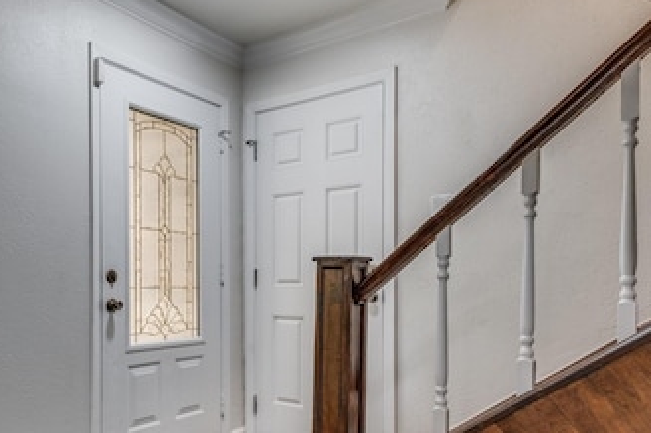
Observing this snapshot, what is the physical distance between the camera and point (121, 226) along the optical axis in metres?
2.71

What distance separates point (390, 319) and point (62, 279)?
163 cm

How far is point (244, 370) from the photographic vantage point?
3.46m

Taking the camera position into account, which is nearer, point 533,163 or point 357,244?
point 533,163

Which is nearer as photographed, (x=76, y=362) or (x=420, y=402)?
(x=76, y=362)

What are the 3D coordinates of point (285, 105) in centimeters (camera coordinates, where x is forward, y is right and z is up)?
(351, -25, 63)

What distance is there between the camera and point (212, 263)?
3.29 metres

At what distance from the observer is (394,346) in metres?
3.04

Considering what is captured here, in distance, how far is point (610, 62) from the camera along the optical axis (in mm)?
1904

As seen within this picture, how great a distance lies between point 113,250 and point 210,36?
4.63ft

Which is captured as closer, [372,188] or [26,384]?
[26,384]

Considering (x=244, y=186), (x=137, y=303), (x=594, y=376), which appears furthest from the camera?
(x=244, y=186)

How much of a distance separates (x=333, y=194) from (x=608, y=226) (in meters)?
1.27

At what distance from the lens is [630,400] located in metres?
1.69

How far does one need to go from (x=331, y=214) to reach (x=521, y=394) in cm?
165

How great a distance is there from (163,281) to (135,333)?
0.33 metres

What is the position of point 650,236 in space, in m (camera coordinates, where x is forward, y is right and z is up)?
(2.61, 1.23, -0.10)

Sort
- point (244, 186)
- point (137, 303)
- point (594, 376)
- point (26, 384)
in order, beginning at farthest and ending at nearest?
1. point (244, 186)
2. point (137, 303)
3. point (26, 384)
4. point (594, 376)

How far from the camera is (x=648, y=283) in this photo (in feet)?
8.51

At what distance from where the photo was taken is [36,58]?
238 centimetres

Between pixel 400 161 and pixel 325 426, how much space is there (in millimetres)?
1500

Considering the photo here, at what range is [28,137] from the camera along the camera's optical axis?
2.30 m

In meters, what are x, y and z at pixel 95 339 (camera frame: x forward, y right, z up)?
(2.50, -1.05, -0.56)
